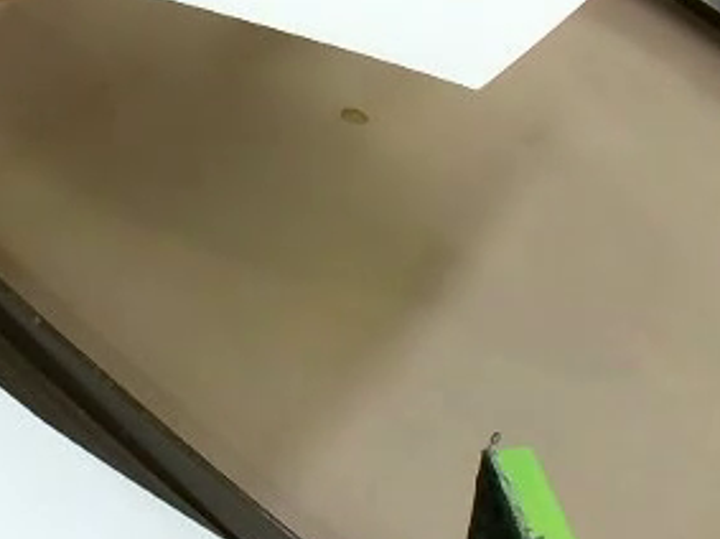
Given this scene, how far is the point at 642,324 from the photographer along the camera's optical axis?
51.1 cm

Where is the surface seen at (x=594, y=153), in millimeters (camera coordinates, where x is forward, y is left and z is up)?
(550, -145, 68)

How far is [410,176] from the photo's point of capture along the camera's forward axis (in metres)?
0.528

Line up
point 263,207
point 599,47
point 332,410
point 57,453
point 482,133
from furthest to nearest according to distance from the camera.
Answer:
point 599,47 → point 482,133 → point 263,207 → point 332,410 → point 57,453

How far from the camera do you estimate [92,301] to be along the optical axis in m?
0.474

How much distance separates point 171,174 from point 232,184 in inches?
1.38

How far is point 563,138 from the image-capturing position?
1.808 feet

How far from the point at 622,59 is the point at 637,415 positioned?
235 millimetres

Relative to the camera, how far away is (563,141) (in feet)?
1.809

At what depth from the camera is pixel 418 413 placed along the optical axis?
18.68 inches

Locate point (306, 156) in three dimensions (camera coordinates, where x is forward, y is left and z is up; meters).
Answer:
(0.524, 0.030, 0.065)

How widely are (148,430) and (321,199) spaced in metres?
0.165

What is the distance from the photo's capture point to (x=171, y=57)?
0.540 m

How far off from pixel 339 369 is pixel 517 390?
0.315ft

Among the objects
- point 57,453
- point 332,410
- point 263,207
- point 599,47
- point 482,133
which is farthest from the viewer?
point 599,47

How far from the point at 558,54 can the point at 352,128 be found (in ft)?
0.494

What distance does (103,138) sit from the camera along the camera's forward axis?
51.2 cm

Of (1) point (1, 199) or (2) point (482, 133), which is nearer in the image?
(1) point (1, 199)

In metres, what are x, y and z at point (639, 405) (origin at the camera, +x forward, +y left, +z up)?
(0.492, -0.156, -0.076)

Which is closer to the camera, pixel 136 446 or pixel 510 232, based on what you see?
pixel 136 446

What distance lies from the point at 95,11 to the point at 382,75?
186 millimetres

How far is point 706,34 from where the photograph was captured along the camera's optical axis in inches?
23.71
